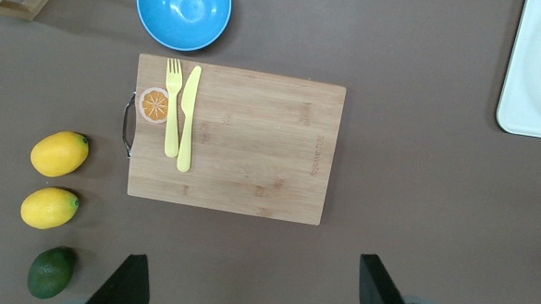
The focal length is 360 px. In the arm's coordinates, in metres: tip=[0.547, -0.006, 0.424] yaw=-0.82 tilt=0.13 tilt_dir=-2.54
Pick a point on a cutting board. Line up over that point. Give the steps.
Cutting board: pixel (265, 127)
Going straight down, the gripper lands at: (276, 109)
Gap right in the image: about -0.017 m
Gap up in the image: about -0.030 m
Image right, in the arm's axes = (cos(yaw), sin(yaw)) = (cos(-0.82), sin(-0.82)) = (0.682, -0.731)
Image up, in the arm's axes = (-sin(yaw), cos(yaw)) = (0.731, 0.682)
Move = gap right * image right + gap up * image up = -0.017 * (0.682, -0.731) + (-0.030) * (0.731, 0.682) = (-0.034, -0.008) m
New position = tip + move = (0.547, -0.006) + (-0.034, -0.008) = (0.513, -0.014) m
Distance to move = sqrt((-0.034)^2 + (-0.008)^2) = 0.035 m
Lined up to begin with (within 0.02 m)? 0.035 >= 0.02, so no
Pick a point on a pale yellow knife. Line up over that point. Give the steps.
Pale yellow knife: pixel (189, 95)
Going straight down, the gripper lands at: (276, 109)
Gap right in the image: about -0.137 m
Gap up in the image: about 0.024 m
Image right, in the arm's axes = (cos(yaw), sin(yaw)) = (cos(-0.82), sin(-0.82)) = (0.682, -0.731)
Image up, in the arm's axes = (-sin(yaw), cos(yaw)) = (0.731, 0.682)
Move = gap right * image right + gap up * image up = -0.137 * (0.682, -0.731) + 0.024 * (0.731, 0.682) = (-0.076, 0.117) m
New position = tip + move = (0.547, -0.006) + (-0.076, 0.117) = (0.471, 0.111) m
Distance to move = sqrt((-0.076)^2 + 0.117^2) = 0.140 m
Lined up to begin with (within 0.02 m)? 0.140 >= 0.02, so no
